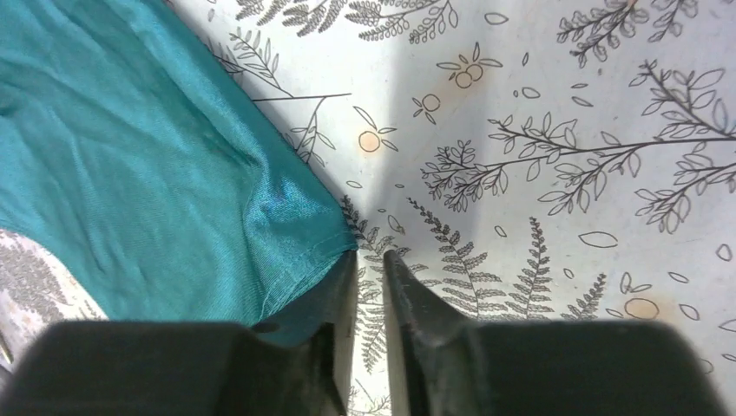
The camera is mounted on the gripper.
Query: From the wrist camera view, how far is the soft teal-green fabric napkin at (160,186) from the fingertips? [centimeters]
Result: 13.0 centimeters.
